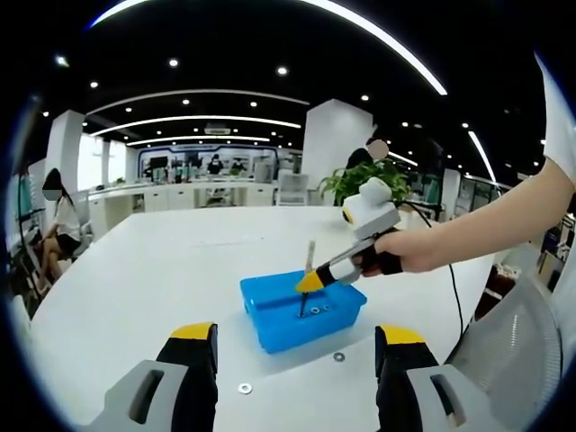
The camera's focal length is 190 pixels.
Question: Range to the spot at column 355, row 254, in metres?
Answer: Looks like 0.239 metres.

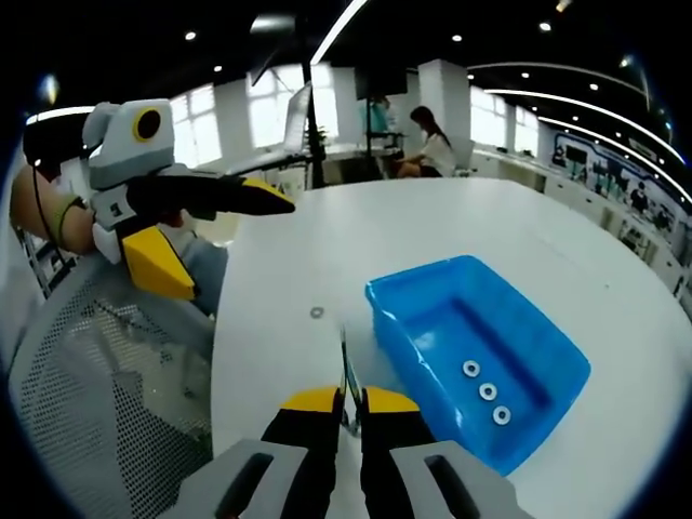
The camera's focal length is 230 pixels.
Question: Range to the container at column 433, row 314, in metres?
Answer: Looks like 0.214 metres.

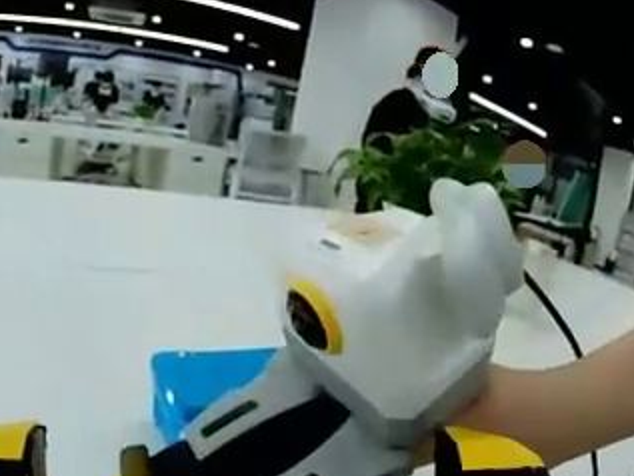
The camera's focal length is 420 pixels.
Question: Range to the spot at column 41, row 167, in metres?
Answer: Looks like 2.169 metres.

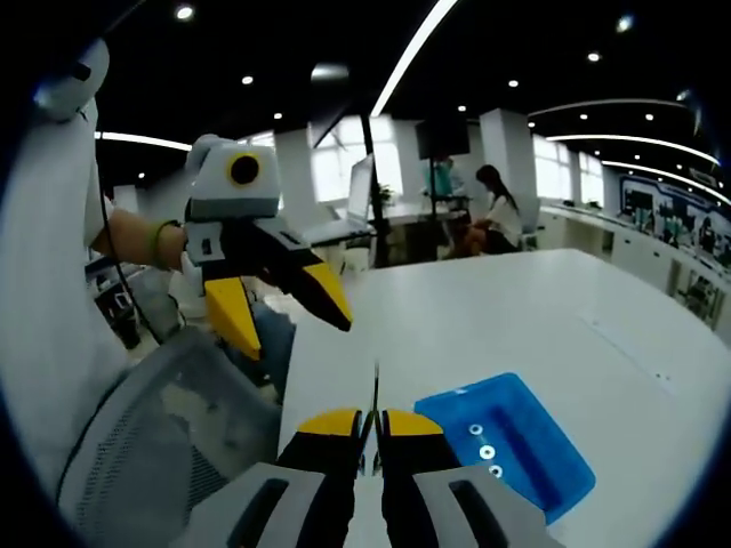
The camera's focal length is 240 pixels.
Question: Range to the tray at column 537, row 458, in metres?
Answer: Looks like 0.153 metres.

